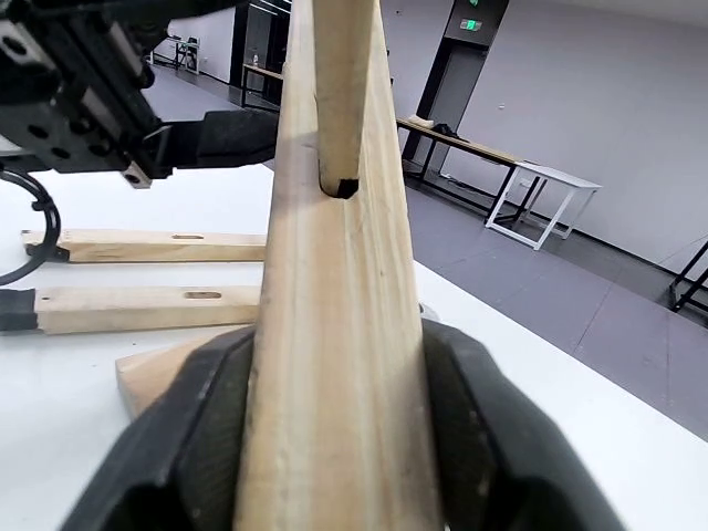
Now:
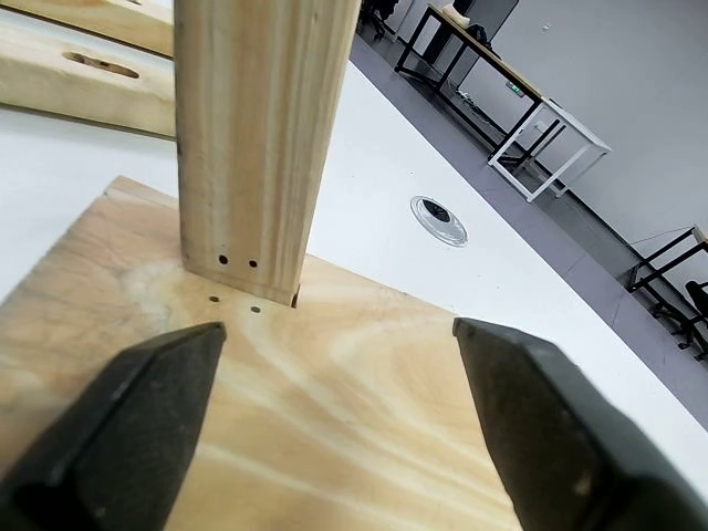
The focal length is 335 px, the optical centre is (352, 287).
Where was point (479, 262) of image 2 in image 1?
hidden
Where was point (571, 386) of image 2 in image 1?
on the gripper
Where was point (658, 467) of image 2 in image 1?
on the gripper
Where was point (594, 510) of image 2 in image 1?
on the gripper
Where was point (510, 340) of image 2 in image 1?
on the gripper
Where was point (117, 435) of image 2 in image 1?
on the gripper
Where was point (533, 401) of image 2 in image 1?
on the gripper
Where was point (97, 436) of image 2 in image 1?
on the gripper
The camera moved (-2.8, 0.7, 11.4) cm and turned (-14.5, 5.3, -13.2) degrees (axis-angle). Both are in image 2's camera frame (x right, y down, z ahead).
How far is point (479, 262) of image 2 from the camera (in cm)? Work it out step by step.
Match in image 1: hidden, so can't triangulate
Depth ~ 32.0 cm
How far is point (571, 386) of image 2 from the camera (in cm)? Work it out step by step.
Match in image 1: it moves with the camera, so can't triangulate
Depth ~ 6.0 cm
